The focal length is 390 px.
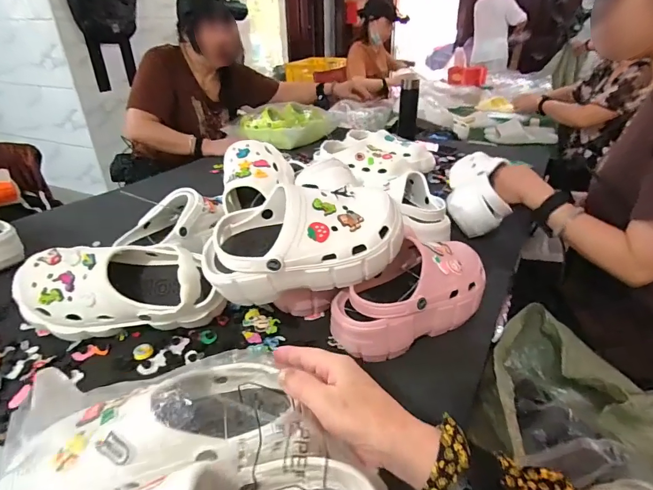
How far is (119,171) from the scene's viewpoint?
1530 millimetres

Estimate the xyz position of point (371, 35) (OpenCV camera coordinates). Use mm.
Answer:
(302, -1398, 2626)

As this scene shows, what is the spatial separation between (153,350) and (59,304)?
129mm

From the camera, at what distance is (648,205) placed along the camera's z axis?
24.27 inches

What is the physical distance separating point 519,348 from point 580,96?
75.52 inches

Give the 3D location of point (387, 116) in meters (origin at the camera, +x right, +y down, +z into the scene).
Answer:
(0.304, -0.638, 1.951)

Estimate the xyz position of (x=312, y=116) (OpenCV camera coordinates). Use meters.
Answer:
(-0.049, -0.458, 1.401)

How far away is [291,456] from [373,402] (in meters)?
0.075

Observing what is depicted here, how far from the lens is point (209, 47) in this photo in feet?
4.142

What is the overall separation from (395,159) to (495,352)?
1.908 feet

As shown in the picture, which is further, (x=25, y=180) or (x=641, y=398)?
(x=25, y=180)

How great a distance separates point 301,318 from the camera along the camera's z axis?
0.575 metres

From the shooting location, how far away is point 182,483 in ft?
0.793

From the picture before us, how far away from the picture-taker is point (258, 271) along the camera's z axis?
1.491 ft

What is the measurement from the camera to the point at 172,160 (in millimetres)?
1342

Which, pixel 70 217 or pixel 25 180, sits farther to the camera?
pixel 25 180

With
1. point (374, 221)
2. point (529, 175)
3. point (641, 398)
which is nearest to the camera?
point (374, 221)

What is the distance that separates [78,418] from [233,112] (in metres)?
1.405

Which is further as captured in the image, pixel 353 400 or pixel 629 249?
pixel 629 249

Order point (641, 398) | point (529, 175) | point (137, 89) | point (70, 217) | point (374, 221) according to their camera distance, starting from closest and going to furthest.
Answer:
point (374, 221)
point (641, 398)
point (529, 175)
point (70, 217)
point (137, 89)

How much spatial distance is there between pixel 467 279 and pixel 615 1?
1.837 feet

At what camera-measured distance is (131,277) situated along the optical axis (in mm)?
518

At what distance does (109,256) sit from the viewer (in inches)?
19.57
